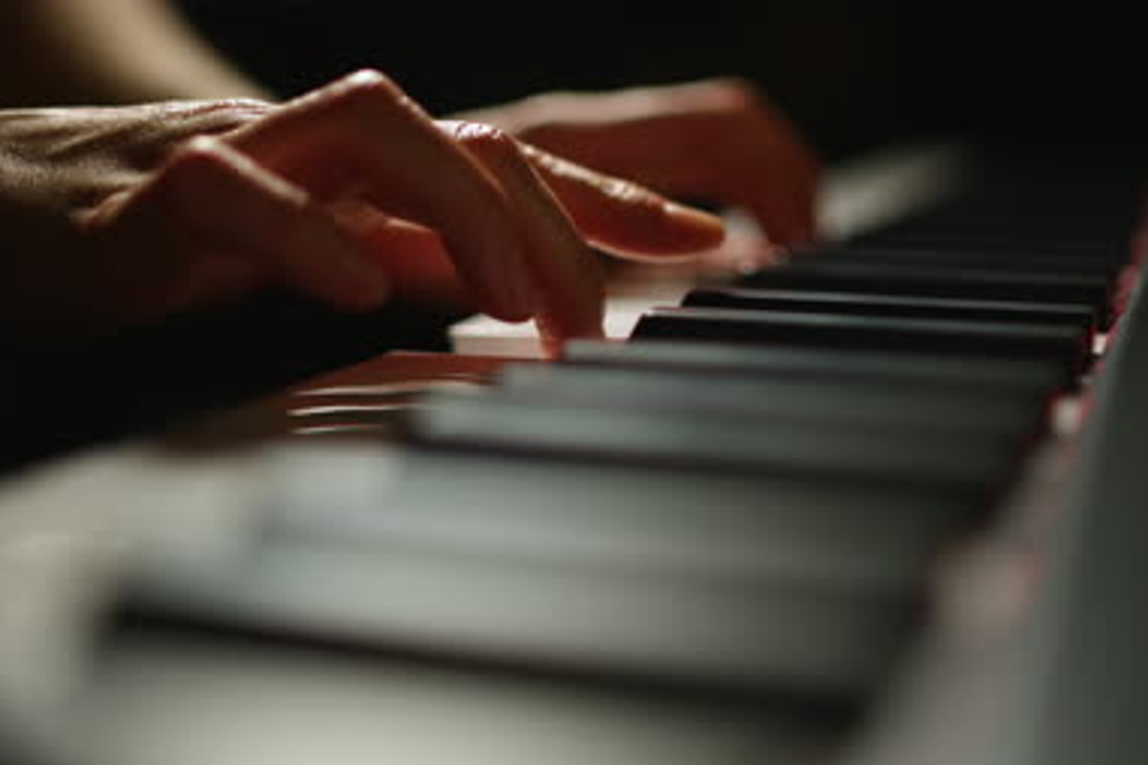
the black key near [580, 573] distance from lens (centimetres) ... 24.0
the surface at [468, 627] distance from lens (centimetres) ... 23.0
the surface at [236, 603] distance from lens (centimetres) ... 23.4
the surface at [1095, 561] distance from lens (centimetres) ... 26.7
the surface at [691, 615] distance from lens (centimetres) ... 23.1
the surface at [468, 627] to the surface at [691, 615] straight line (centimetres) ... 2.5
